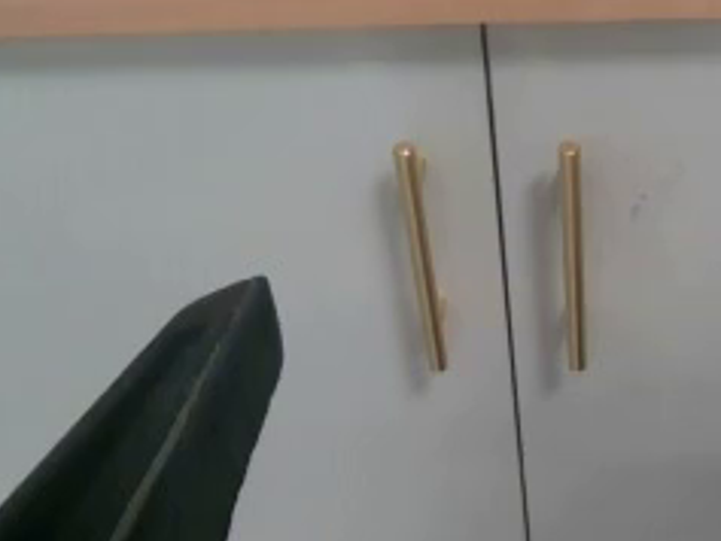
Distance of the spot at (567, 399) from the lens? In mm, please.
Maybe 568 millimeters.
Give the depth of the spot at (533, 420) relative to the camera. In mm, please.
583 millimeters.
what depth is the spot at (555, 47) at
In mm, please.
The spot at (555, 47) sits about 436 millimeters away.
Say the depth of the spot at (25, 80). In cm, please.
Maybe 49.7 centimeters.
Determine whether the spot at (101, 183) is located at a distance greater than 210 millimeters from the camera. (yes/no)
yes
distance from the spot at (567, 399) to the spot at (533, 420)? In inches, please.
My estimate is 1.1 inches.
